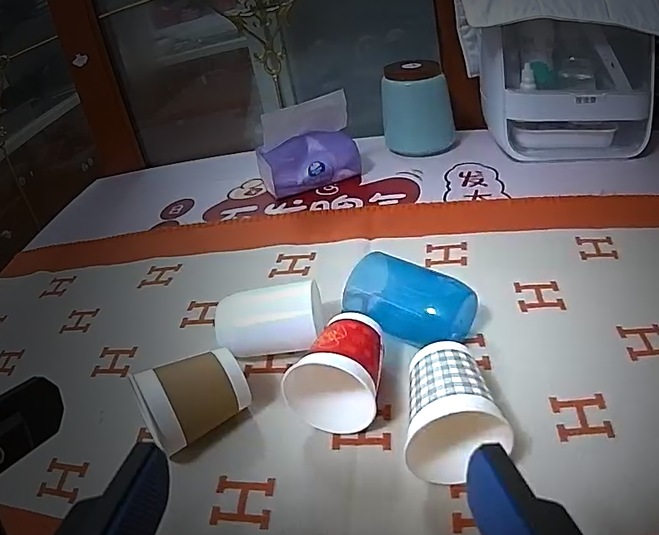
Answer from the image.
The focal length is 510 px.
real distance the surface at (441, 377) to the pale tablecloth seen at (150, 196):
665 mm
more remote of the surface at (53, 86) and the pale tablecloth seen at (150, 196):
the surface at (53, 86)
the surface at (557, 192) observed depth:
624 mm
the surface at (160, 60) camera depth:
868 mm
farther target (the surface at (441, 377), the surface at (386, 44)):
the surface at (386, 44)
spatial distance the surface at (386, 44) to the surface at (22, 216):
1322 mm
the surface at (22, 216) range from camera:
1491 mm
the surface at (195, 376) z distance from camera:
375 mm
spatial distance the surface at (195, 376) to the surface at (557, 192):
510 mm
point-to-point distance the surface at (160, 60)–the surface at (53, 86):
335 mm
